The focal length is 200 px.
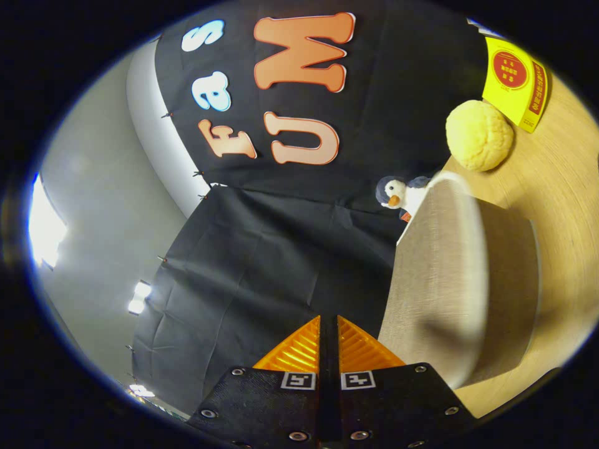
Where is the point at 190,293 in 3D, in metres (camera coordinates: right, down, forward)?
(-0.603, 0.409, 0.936)

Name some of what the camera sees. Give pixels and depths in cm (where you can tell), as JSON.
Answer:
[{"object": "light wooden tabletop", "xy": [568, 262]}, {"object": "yellow knobbly foam ball", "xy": [478, 136], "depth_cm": 21.0}, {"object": "orange beak", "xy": [393, 201], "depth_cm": 48.7}]

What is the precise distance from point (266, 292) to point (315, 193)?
631 mm

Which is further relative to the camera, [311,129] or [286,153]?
[286,153]

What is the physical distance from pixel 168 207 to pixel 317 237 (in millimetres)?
2023

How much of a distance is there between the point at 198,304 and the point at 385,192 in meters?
1.024

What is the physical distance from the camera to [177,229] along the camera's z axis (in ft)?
7.591

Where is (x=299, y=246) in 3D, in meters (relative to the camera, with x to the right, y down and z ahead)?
(0.000, 0.129, 1.038)

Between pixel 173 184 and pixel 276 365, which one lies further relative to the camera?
pixel 173 184

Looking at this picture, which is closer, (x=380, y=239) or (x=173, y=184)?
(x=380, y=239)

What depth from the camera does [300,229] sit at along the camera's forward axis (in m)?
1.094

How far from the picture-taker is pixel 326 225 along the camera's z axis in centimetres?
107.9

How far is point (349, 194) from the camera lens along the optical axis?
988mm

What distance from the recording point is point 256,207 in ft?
4.013

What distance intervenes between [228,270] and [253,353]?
489 mm

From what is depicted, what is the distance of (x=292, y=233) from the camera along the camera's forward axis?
1087 mm

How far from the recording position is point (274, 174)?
3.440 feet

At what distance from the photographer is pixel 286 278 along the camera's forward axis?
94.7cm
